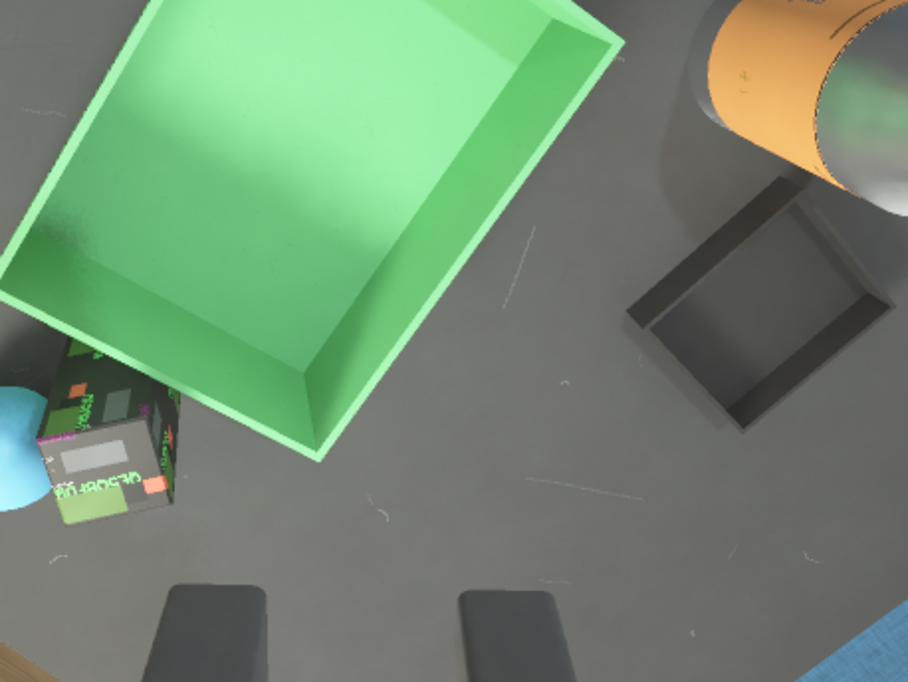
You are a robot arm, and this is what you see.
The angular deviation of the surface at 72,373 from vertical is 0 deg.
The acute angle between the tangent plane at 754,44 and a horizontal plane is 90 deg.
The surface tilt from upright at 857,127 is 27 deg.
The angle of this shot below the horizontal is 62 deg.
